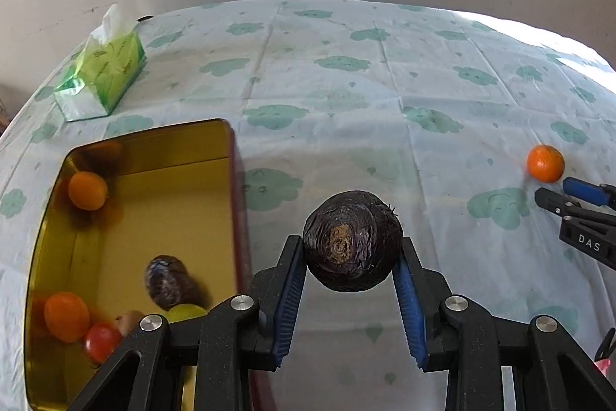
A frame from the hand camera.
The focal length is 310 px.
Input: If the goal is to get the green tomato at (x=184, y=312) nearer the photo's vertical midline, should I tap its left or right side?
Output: left
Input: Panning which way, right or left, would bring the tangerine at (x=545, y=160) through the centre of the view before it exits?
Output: right
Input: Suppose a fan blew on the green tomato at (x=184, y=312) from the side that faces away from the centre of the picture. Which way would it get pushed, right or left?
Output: right
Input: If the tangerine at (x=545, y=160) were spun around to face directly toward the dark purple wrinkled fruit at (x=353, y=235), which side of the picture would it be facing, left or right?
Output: left
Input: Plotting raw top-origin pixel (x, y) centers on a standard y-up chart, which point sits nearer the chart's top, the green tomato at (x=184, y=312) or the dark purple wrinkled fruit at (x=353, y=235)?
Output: the green tomato
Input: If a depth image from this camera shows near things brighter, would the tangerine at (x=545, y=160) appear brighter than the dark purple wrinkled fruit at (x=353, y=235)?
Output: no
